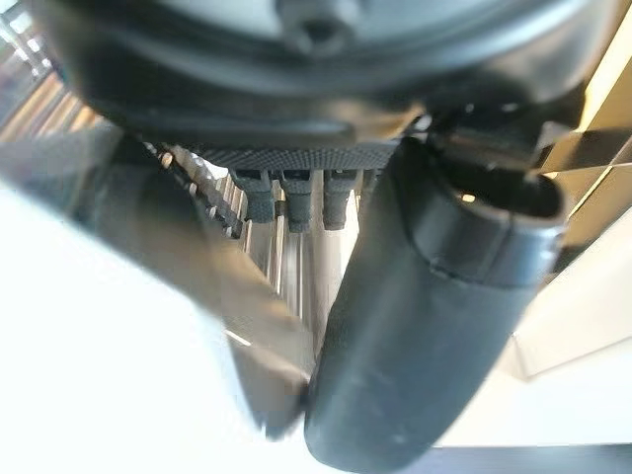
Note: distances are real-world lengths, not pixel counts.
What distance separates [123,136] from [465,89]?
0.081 metres

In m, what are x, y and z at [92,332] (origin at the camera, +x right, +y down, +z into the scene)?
(-0.058, 0.020, 0.074)

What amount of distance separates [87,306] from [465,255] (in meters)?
0.079

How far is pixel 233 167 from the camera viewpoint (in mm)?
88

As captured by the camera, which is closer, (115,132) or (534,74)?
(534,74)

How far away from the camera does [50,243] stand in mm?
61

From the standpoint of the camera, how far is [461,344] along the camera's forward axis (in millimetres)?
59

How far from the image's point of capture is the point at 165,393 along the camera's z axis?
8.6 cm

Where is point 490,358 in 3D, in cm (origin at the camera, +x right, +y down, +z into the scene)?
(3.3, 2.2, 6.2)

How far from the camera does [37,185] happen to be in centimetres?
6.2

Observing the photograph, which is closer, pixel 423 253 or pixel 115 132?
pixel 423 253

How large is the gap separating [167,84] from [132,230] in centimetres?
3.5

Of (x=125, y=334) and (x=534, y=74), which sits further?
(x=125, y=334)

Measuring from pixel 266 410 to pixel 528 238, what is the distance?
0.276ft

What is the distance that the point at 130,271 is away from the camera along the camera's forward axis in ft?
0.221

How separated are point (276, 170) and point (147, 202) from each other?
0.118 feet

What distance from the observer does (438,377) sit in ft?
0.210

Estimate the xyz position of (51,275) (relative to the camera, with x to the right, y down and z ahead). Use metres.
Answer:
(-0.058, 0.005, 0.063)

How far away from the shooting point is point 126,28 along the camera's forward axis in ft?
0.144

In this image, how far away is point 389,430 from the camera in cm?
7.5
